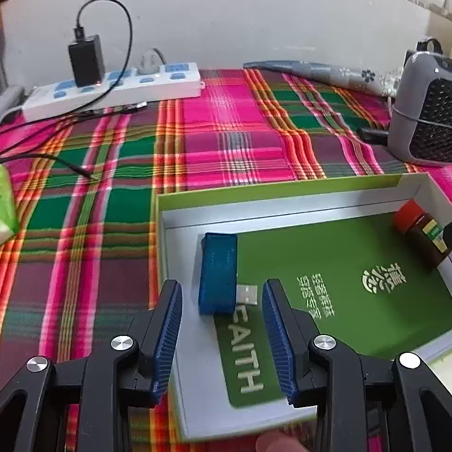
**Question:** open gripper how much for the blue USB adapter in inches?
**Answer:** 0.9

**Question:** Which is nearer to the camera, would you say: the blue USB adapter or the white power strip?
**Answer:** blue USB adapter

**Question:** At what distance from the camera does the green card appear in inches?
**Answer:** 7.4

